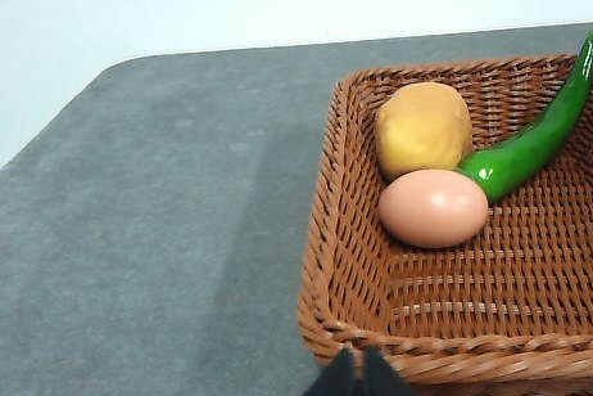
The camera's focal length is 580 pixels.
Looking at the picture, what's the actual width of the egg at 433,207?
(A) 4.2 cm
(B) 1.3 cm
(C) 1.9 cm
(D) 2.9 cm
(A) 4.2 cm
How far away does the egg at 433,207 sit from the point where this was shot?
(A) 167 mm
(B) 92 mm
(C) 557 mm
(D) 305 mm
(D) 305 mm
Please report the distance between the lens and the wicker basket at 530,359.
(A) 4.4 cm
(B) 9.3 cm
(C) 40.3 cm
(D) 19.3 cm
(D) 19.3 cm
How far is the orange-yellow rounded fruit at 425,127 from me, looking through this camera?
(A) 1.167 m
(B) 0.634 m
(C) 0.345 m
(C) 0.345 m
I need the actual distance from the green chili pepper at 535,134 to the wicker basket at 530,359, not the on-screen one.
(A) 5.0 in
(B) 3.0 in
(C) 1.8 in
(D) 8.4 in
(D) 8.4 in
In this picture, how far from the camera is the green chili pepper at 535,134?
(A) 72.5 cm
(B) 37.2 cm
(B) 37.2 cm
